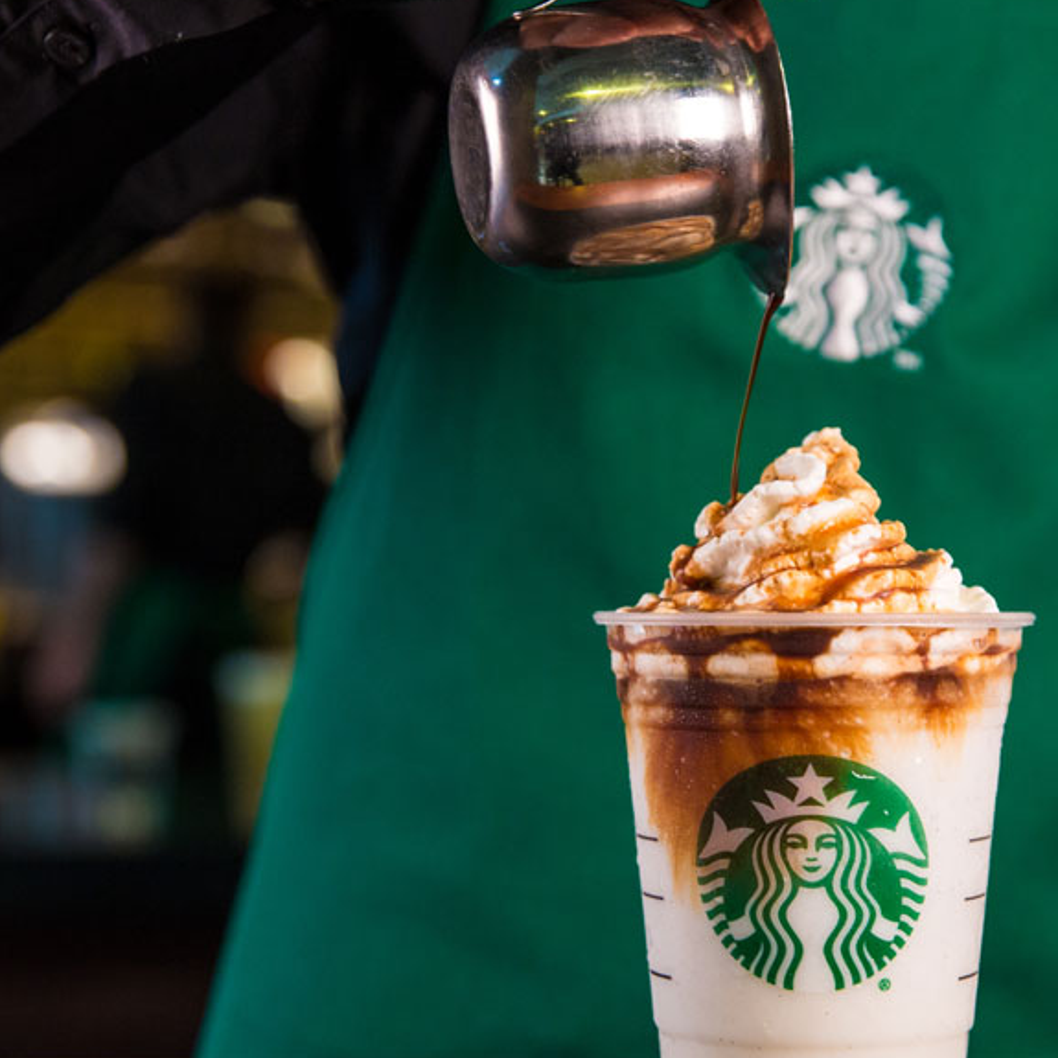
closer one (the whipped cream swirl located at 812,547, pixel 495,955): The whipped cream swirl located at 812,547.
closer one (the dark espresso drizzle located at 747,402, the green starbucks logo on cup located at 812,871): The green starbucks logo on cup.
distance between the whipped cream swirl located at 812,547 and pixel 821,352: 17 centimetres.
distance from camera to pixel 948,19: 91 centimetres.
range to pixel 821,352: 88 centimetres.
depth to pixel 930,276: 88 centimetres.
